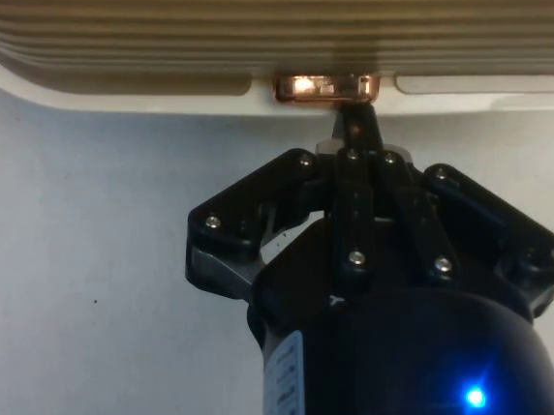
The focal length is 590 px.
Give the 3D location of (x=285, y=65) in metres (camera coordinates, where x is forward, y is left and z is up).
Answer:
(0.223, -0.003, 0.054)

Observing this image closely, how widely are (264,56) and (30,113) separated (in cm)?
25.1

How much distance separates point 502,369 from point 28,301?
15.48 inches

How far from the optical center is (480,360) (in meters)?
0.110

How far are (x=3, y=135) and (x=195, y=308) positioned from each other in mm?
178

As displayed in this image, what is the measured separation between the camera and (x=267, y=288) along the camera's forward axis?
14.1 centimetres

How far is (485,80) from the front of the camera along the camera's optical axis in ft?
0.815

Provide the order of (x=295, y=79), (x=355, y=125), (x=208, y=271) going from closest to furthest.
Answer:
(x=208, y=271), (x=355, y=125), (x=295, y=79)

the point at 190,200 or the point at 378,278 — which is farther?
the point at 190,200

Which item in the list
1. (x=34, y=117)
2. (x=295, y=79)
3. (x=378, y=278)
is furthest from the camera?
(x=34, y=117)

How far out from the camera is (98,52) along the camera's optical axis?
20.6cm

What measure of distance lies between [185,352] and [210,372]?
0.080 ft

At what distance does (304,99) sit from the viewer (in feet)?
0.782

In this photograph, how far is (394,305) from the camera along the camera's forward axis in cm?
12.1

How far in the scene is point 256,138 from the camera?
1.315 feet

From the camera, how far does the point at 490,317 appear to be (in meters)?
0.120

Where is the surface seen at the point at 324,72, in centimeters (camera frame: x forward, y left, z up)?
(23.0, -1.9, 5.3)

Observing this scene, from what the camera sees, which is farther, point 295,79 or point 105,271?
point 105,271

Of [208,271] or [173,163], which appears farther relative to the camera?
[173,163]

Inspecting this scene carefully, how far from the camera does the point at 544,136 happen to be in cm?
39.2

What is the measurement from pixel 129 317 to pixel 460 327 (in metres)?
0.352

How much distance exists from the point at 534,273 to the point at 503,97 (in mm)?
122

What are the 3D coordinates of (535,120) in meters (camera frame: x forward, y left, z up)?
(0.390, -0.169, 0.057)
